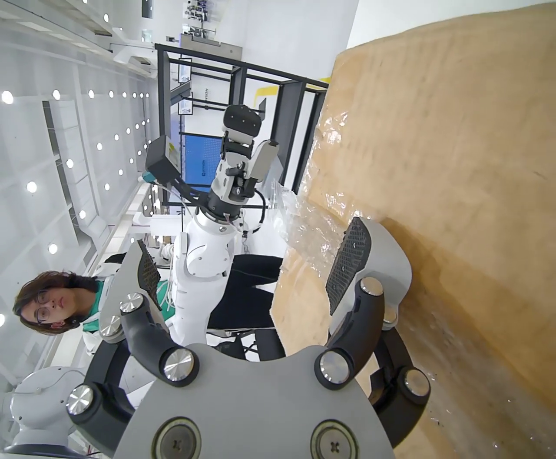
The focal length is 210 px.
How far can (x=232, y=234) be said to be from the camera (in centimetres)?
34.9

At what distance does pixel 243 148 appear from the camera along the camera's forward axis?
0.315 meters

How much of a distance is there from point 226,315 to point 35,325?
2.354 feet

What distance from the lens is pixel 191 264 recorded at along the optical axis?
36.0 cm

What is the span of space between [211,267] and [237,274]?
0.635 meters

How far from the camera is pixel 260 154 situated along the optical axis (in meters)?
0.234

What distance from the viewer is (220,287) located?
0.420 meters

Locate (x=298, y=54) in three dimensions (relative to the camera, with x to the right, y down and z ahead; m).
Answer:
(0.305, -1.463, 1.727)

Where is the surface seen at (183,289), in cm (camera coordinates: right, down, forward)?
(-15.2, 12.2, 39.7)

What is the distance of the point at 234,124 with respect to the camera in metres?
0.302

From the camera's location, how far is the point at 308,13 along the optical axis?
156.1 cm

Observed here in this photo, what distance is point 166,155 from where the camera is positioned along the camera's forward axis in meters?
0.255

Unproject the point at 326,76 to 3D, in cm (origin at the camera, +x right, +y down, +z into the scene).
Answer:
(43.8, -103.0, 139.9)

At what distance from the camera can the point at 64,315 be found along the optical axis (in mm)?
801

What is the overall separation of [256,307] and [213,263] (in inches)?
25.80

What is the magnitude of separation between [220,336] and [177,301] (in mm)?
574

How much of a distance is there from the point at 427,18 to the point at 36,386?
81.6cm

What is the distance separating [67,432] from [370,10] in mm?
863
